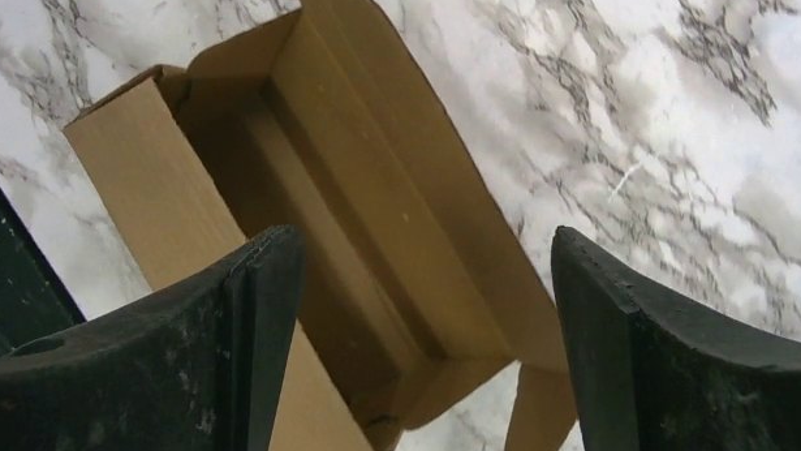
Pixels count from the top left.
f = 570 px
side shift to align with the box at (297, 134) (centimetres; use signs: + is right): -7.3
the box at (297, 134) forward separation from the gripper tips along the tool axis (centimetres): 12.6
